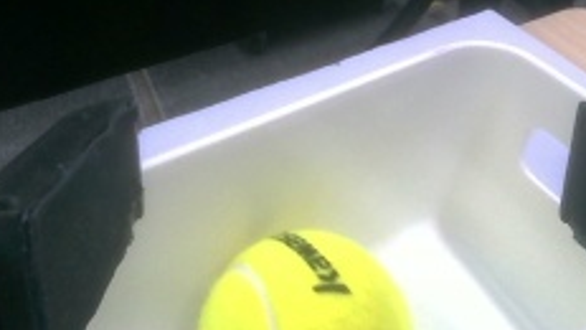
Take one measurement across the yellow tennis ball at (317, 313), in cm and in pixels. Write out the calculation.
Physical span: about 6.2 cm
Edges: (201, 313), (407, 313)
Span in the image = 407 - 201 = 206 px
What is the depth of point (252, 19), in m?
1.249
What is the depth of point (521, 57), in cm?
18.9
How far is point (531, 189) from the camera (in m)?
0.205
